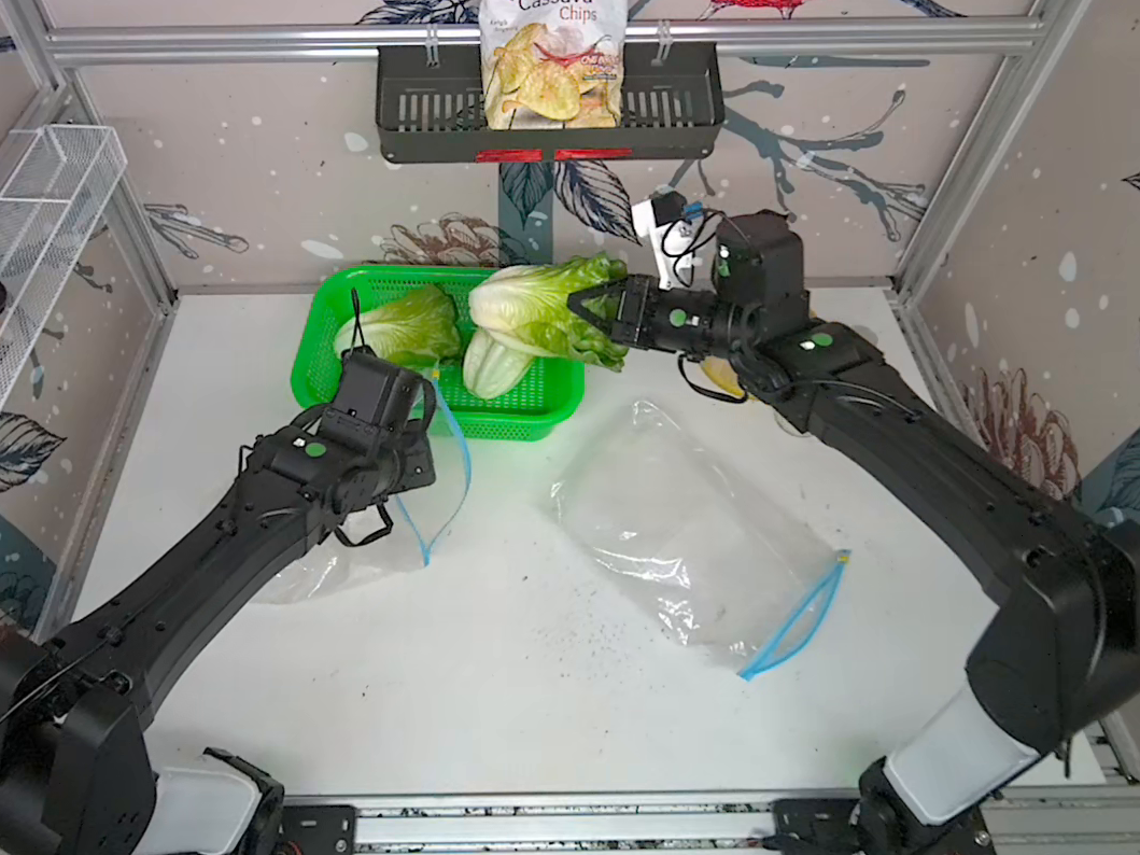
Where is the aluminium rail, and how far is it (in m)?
(403, 849), 0.761 m
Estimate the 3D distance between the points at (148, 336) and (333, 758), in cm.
73.1
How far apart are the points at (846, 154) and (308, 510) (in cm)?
95.5
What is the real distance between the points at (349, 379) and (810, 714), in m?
0.613
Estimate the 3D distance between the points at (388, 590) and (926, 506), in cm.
55.4
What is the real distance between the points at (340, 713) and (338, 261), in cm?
67.8
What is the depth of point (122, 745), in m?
0.407
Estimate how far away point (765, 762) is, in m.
0.804
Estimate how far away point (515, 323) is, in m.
0.814
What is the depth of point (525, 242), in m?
1.232
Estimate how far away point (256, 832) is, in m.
0.649
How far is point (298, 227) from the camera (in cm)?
120.4
